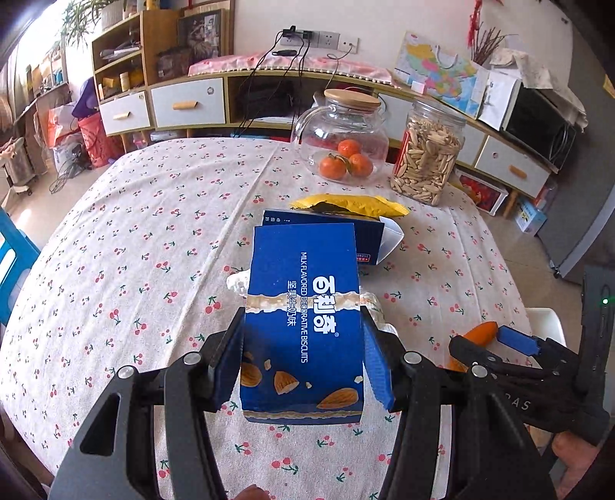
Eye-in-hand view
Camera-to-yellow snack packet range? 253 millimeters.
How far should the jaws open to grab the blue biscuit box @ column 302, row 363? 52 millimeters.
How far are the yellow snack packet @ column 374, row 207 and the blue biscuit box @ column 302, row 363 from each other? 205 millimeters.
